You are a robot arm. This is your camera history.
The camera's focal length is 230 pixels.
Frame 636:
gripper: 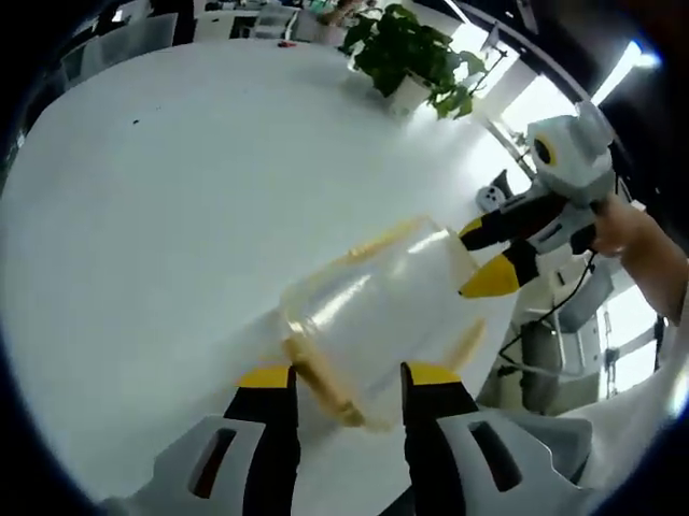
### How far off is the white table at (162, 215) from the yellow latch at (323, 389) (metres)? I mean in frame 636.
about 0.209 m

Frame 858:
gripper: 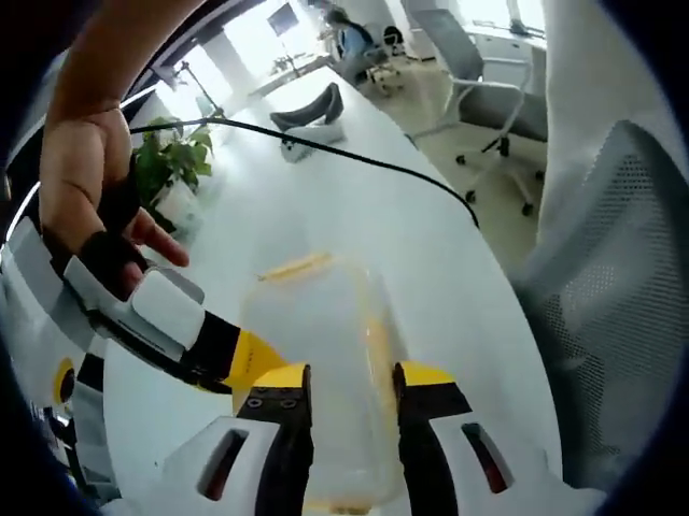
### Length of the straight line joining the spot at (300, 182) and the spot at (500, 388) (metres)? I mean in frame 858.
about 0.390 m

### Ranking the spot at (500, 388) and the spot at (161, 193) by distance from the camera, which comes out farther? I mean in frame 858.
the spot at (161, 193)

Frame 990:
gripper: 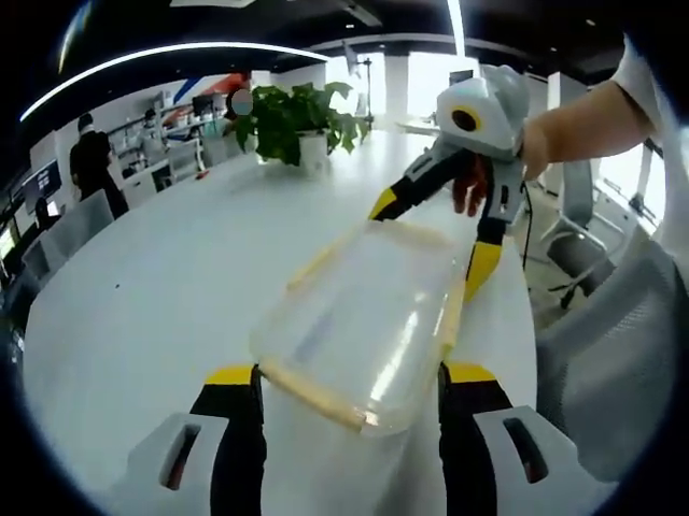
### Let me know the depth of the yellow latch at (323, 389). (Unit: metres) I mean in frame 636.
about 0.107 m

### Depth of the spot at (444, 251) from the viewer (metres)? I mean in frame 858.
about 0.213 m

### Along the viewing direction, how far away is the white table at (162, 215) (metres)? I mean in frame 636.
about 0.162 m

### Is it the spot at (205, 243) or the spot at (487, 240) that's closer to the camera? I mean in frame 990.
the spot at (487, 240)

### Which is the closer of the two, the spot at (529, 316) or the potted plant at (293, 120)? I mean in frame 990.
the spot at (529, 316)

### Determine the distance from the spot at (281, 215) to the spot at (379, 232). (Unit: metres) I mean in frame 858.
about 0.163 m

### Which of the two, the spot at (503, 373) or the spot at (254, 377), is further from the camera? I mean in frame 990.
the spot at (503, 373)

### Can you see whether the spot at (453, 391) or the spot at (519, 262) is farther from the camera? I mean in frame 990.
the spot at (519, 262)

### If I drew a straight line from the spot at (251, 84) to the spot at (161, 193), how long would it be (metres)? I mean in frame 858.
about 4.958 m

